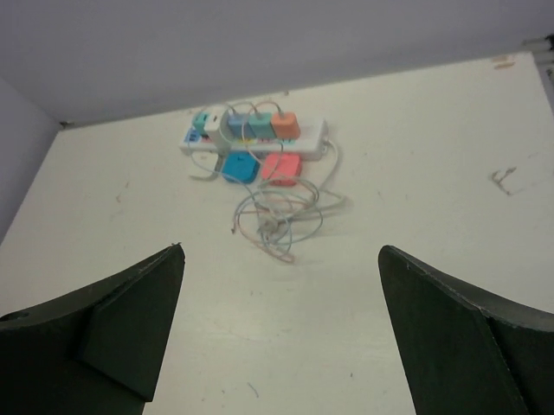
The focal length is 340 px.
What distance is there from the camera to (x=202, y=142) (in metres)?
0.68

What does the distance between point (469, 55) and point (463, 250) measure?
0.39 metres

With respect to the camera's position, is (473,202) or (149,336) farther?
(473,202)

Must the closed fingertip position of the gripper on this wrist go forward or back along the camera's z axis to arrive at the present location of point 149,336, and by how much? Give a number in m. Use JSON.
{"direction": "back", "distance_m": 0.037}

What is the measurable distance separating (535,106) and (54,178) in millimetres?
1003

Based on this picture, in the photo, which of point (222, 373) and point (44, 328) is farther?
point (222, 373)

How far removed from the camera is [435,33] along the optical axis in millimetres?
615

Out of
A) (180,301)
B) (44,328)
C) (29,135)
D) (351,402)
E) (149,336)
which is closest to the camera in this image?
(44,328)

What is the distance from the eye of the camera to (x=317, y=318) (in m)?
0.48

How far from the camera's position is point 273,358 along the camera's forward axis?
0.47 meters

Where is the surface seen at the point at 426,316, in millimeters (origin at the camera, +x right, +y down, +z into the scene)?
(42, 31, 101)

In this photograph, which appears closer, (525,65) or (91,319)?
(91,319)

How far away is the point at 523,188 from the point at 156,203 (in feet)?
2.06

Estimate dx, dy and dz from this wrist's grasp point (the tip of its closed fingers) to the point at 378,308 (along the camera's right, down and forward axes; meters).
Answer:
(0.130, 0.112, 0.312)

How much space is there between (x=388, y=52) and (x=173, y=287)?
0.67 metres

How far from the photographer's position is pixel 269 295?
51.7cm

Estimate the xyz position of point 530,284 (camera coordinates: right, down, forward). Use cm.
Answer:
(30.9, 8.9, 42.3)

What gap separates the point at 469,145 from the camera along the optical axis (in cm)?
53.6

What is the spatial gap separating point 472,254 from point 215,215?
0.41 metres

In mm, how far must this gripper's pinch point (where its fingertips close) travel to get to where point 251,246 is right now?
422

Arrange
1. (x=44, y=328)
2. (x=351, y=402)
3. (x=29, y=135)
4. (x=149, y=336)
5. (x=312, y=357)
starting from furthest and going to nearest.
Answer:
(x=29, y=135) > (x=312, y=357) > (x=351, y=402) > (x=149, y=336) > (x=44, y=328)

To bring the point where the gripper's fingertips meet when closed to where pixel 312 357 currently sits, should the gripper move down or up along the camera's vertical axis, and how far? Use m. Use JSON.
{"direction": "down", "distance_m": 0.177}

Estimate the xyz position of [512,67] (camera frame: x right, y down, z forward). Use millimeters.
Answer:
(396, -253, 581)

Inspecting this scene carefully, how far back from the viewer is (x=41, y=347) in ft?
0.21

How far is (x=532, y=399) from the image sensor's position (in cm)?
6.2

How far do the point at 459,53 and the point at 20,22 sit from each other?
870 mm

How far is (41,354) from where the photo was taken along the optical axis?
6.3cm
